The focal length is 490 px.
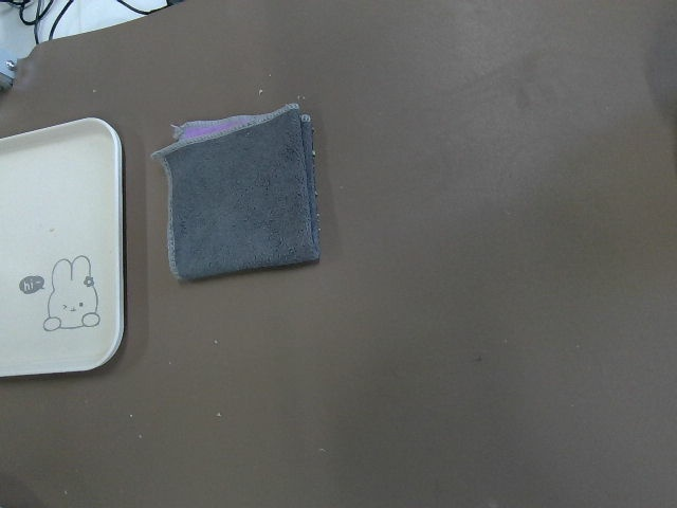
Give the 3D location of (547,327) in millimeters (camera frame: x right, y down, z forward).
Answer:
(136, 49, 322)

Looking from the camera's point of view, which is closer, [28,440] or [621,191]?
[621,191]

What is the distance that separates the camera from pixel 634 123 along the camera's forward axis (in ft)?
1.06

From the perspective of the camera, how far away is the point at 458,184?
351 millimetres

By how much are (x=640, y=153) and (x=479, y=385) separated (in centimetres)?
18.6

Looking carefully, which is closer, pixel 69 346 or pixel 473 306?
pixel 473 306

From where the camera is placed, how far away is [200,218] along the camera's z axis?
39.6 cm

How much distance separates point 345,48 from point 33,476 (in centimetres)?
44.3

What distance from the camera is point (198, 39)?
0.43 meters

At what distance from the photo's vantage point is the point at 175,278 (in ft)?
1.32

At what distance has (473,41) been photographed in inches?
14.26

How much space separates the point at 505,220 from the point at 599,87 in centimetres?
11.1

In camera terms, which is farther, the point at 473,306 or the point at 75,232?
the point at 75,232

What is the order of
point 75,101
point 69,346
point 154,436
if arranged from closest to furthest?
point 154,436
point 69,346
point 75,101

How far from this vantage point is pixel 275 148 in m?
0.38

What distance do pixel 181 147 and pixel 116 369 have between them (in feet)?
0.63

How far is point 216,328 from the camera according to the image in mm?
387

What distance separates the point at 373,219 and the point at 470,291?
8.7 cm

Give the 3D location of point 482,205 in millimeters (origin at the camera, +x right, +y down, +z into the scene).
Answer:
(101, -33, 344)

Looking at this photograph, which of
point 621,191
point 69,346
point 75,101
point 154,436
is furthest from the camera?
point 75,101

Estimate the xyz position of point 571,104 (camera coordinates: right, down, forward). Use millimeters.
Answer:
(160, -102, 337)

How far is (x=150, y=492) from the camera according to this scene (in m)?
0.38

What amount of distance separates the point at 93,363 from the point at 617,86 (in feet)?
1.47
